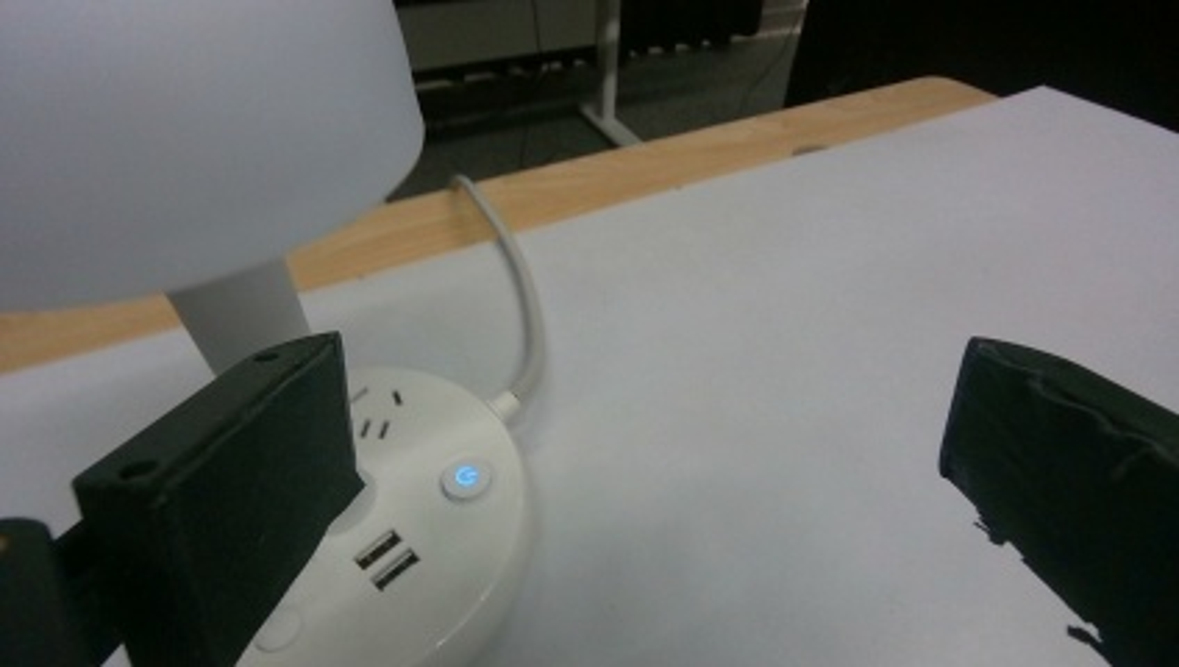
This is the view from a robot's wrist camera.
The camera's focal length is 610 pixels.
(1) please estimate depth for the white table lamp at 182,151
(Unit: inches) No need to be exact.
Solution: 3 in
